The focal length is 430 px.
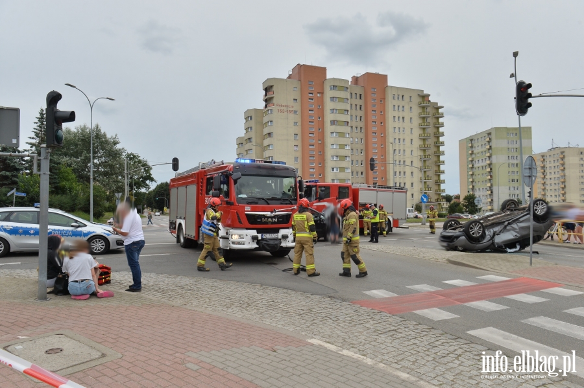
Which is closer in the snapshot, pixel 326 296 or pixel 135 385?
pixel 135 385

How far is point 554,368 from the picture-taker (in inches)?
180

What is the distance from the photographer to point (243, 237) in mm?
11680

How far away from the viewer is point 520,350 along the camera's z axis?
510cm

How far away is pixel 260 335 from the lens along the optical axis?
5.26m

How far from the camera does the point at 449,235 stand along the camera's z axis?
15.2 m

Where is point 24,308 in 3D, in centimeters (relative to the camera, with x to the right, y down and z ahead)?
(-392, 167, 628)

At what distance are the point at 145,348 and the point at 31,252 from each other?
12.2 metres

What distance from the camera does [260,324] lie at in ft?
19.0

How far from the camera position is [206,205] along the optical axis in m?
13.6

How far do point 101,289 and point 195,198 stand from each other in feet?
22.3

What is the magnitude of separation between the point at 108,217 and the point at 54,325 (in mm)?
51786

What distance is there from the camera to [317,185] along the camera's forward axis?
2289cm

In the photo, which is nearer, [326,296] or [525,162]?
[326,296]

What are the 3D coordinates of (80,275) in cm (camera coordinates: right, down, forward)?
(-345, 133, 700)

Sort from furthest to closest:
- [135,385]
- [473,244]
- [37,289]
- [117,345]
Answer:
[473,244], [37,289], [117,345], [135,385]

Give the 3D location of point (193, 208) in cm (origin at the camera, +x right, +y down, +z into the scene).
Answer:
(-337, 51, 1470)

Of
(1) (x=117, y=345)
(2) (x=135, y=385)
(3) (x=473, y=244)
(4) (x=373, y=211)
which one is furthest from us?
(4) (x=373, y=211)

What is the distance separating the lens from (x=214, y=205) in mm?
11242

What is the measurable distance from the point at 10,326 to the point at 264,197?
756 centimetres

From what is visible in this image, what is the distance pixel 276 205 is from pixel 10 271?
271 inches

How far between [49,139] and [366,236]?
18721mm

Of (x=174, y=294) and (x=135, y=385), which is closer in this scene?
(x=135, y=385)
